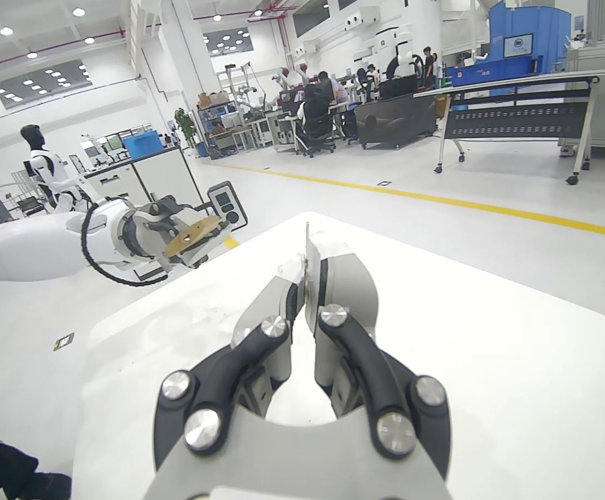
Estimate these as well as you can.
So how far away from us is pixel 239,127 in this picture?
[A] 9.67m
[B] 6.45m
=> B
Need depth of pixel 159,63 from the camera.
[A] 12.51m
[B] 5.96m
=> B
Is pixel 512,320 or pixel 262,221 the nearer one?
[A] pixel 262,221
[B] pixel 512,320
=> B
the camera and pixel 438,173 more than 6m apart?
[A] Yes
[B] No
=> B
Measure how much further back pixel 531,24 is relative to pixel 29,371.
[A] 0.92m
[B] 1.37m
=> A
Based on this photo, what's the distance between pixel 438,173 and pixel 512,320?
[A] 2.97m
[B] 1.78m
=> A
